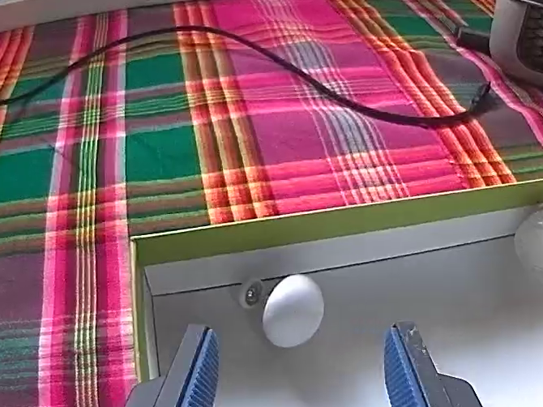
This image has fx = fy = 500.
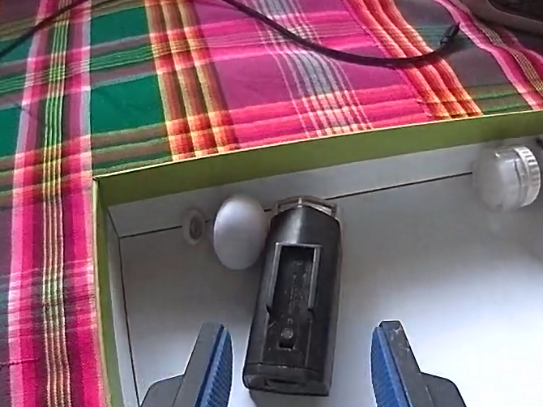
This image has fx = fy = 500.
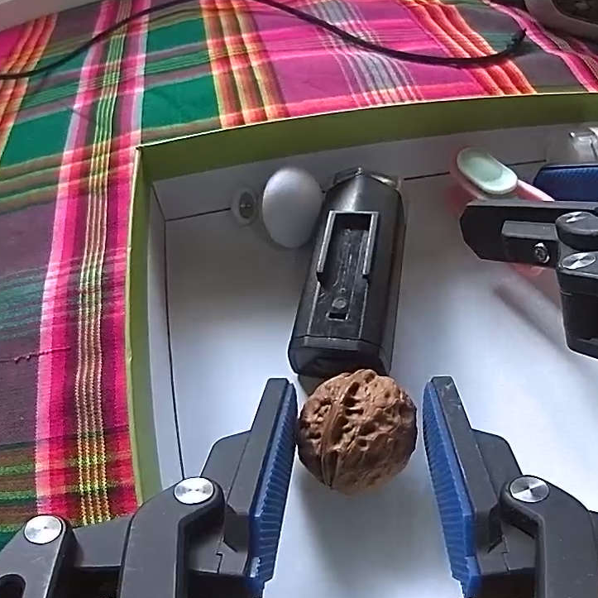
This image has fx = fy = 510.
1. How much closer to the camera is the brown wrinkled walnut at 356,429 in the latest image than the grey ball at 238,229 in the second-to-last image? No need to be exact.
2 inches
